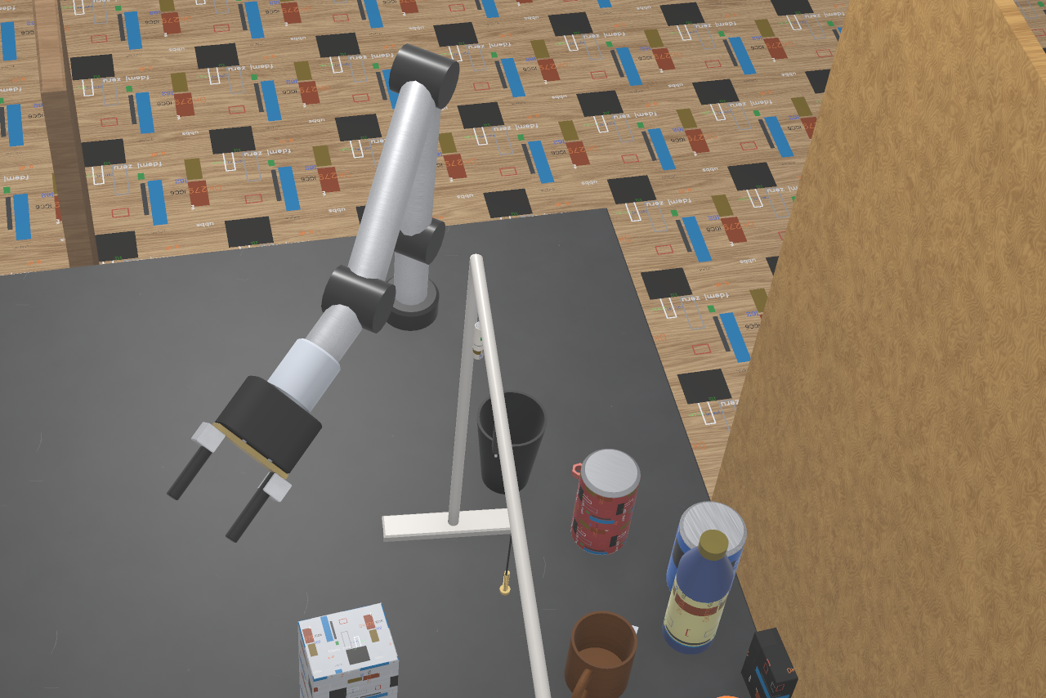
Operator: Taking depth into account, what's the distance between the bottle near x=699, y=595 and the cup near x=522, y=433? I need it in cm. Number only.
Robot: 32
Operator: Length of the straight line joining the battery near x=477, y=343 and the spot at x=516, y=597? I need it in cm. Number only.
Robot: 43
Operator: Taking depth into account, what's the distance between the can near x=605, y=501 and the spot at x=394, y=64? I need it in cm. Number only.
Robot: 53
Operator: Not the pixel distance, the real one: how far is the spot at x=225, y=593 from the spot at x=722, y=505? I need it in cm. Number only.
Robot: 55
